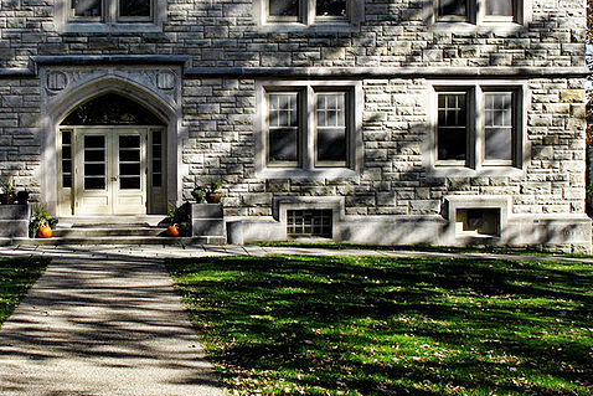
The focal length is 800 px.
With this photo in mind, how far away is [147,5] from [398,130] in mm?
6961

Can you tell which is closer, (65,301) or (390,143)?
(65,301)

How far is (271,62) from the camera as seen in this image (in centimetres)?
1988

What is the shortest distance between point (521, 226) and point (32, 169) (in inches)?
481

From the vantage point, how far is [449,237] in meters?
20.7

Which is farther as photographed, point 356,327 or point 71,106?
point 71,106

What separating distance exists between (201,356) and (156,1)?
13.1m

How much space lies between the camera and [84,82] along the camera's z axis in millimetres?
19029

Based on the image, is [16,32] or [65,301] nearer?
[65,301]

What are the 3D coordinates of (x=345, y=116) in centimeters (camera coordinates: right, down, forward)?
(119, -205, 2046)

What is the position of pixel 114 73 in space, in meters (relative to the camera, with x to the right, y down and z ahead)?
(-4.40, -3.01, 19.15)

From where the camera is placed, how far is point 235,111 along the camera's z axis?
1973cm

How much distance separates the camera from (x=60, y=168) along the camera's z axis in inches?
767

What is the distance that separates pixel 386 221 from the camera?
20453mm

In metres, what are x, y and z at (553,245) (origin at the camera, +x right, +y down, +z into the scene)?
(6.37, 1.19, 21.07)

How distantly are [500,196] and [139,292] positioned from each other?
1168 cm

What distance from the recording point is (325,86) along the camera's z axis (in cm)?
2021

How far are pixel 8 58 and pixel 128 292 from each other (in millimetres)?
9418

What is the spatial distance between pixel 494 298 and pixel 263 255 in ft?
17.2

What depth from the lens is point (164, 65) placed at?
19.3 meters

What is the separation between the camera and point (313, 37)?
20.1 meters
